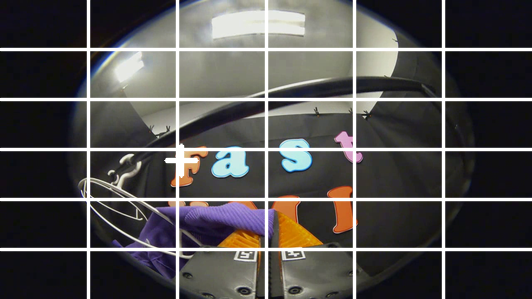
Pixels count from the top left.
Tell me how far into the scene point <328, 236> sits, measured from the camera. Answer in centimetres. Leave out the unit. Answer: 51.1
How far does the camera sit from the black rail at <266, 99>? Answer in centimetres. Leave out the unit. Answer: 10.4
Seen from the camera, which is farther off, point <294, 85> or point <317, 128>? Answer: point <317, 128>
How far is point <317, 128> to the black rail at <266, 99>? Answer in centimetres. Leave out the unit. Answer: 96.7
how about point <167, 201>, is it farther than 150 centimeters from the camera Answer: No
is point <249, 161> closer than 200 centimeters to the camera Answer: Yes
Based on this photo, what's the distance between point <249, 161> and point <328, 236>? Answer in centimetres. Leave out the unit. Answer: 68.8
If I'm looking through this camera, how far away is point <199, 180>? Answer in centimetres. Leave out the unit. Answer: 75.7
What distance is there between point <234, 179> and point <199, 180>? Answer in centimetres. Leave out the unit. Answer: 23.2
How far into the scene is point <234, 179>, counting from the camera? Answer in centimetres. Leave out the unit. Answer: 75.6
